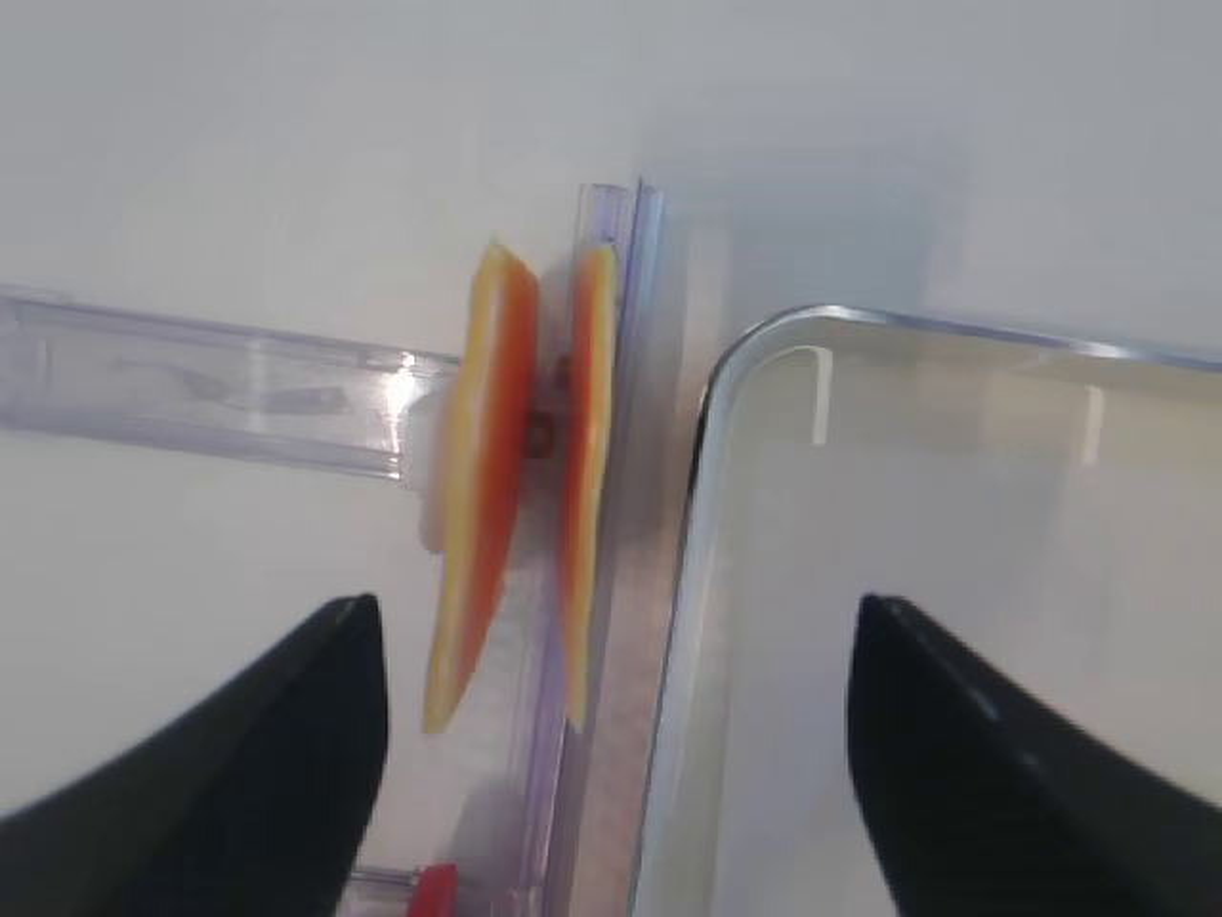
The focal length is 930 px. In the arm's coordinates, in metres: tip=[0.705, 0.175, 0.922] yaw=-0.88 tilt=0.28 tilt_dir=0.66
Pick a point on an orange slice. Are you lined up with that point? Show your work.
Orange slice: at (489, 396)
Spot straight below the gripper: (607, 471)
Error right in the image: about -0.021 m
Error up in the image: about 0.028 m
Image right, in the arm's axes = (cos(yaw), sin(yaw)) = (cos(-0.88), sin(-0.88)) = (0.637, -0.771)
Image up, in the arm's axes = (-sin(yaw), cos(yaw)) = (0.771, 0.637)
Move = error right * image right + error up * image up = -0.021 * (0.637, -0.771) + 0.028 * (0.771, 0.637) = (0.008, 0.034) m
Target = tip + move = (0.705, 0.175) + (0.008, 0.034) = (0.713, 0.209) m
Distance to move = sqrt(0.008^2 + 0.034^2) = 0.035 m
Lined up (within 0.02 m)? 0.035 >= 0.02, so no
